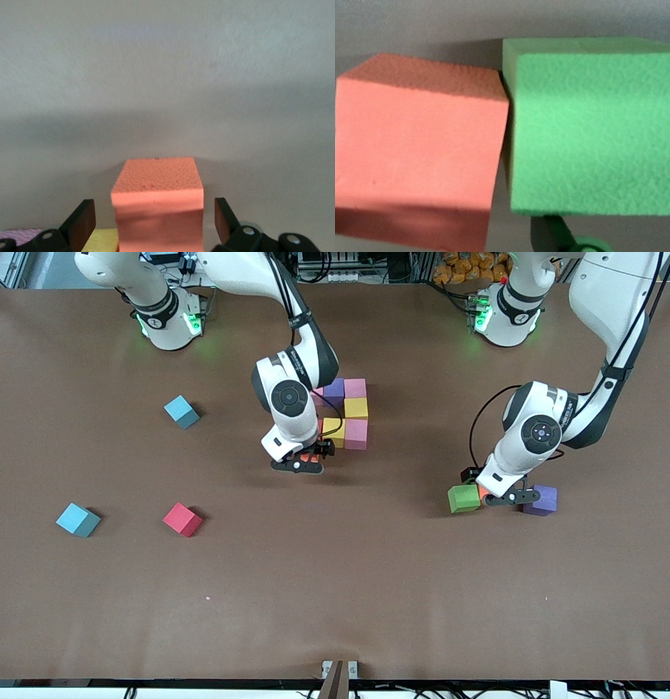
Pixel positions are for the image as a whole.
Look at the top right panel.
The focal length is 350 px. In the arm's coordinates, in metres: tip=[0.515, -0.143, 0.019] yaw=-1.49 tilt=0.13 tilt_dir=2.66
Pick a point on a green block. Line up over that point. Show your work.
Green block: at (600, 126)
Spot straight below the gripper: (435, 186)
Offset right in the image ~ 0.063 m
Offset up in the image ~ 0.056 m
Image right, in the arm's axes = (cos(yaw), sin(yaw)) = (cos(-1.49), sin(-1.49)) = (0.081, -0.997)
Image up, in the arm's axes = (-sin(yaw), cos(yaw)) = (0.997, 0.081)
Move = offset right * image right + offset up * image up = 0.063 * (0.081, -0.997) + 0.056 * (0.997, 0.081) = (0.061, -0.058) m
Target = tip + move = (0.515, -0.143) + (0.061, -0.058) = (0.576, -0.201) m
Distance to move = sqrt(0.061**2 + (-0.058)**2) = 0.084 m
Lined up to begin with (within 0.02 m)? 0.084 >= 0.02, so no
